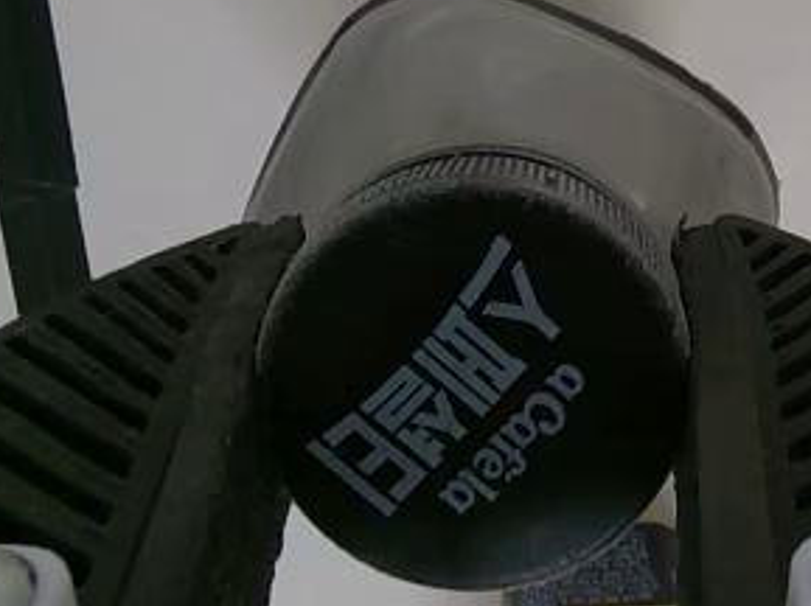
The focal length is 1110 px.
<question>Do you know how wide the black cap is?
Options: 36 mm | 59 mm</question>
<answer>36 mm</answer>
